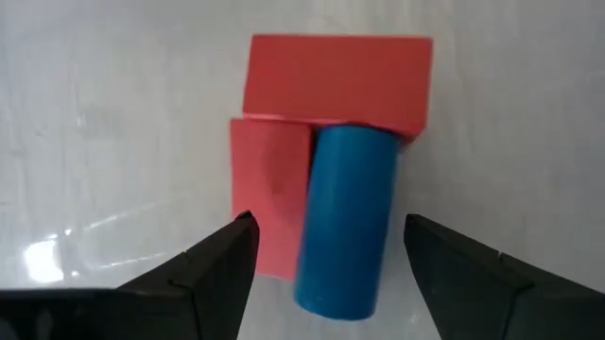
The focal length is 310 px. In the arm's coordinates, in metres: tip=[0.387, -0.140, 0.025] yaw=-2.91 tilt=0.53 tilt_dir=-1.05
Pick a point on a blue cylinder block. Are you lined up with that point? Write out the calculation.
Blue cylinder block: at (345, 227)
Where the gripper would land: (333, 226)
Error right in the picture ≈ 0.004 m
Error up in the picture ≈ 0.000 m
Picture right, in the arm's axes = (cos(yaw), sin(yaw)) = (cos(-2.91), sin(-2.91)) = (-0.973, -0.230)
Picture up, in the arm's axes = (-sin(yaw), cos(yaw)) = (0.230, -0.973)
Move = error right × picture right + error up × picture up = 0.004 × (-0.973, -0.230) + 0.000 × (0.230, -0.973) = (-0.004, -0.001) m
New position = tip + move = (0.387, -0.140) + (-0.004, -0.001) = (0.383, -0.141) m
Distance to move = √((-0.004)² + (-0.001)²) = 0.004 m
Lined up (within 0.02 m)? 0.004 < 0.02, so yes
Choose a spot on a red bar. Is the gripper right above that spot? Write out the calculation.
Red bar: at (269, 190)
Where the gripper would land: (333, 226)
Error right in the picture ≈ -0.024 m
Error up in the picture ≈ 0.014 m
Picture right, in the arm's axes = (cos(yaw), sin(yaw)) = (cos(-2.91), sin(-2.91)) = (-0.973, -0.230)
Picture up, in the arm's axes = (-sin(yaw), cos(yaw)) = (0.230, -0.973)
Move = error right × picture right + error up × picture up = -0.024 × (-0.973, -0.230) + 0.014 × (0.230, -0.973) = (0.027, -0.008) m
New position = tip + move = (0.387, -0.140) + (0.027, -0.008) = (0.414, -0.148) m
Distance to move = √(0.027² + (-0.008)²) = 0.028 m
Lined up (within 0.02 m)? 0.028 ≥ 0.02, so no
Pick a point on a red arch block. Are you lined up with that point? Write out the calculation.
Red arch block: at (336, 79)
Where the gripper would land: (333, 226)
Error right in the picture ≈ 0.003 m
Error up in the picture ≈ 0.049 m
Picture right, in the arm's axes = (cos(yaw), sin(yaw)) = (cos(-2.91), sin(-2.91)) = (-0.973, -0.230)
Picture up, in the arm's axes = (-sin(yaw), cos(yaw)) = (0.230, -0.973)
Move = error right × picture right + error up × picture up = 0.003 × (-0.973, -0.230) + 0.049 × (0.230, -0.973) = (0.008, -0.048) m
New position = tip + move = (0.387, -0.140) + (0.008, -0.048) = (0.395, -0.188) m
Distance to move = √(0.008² + (-0.048)²) = 0.049 m
Lined up (within 0.02 m)? 0.049 ≥ 0.02, so no
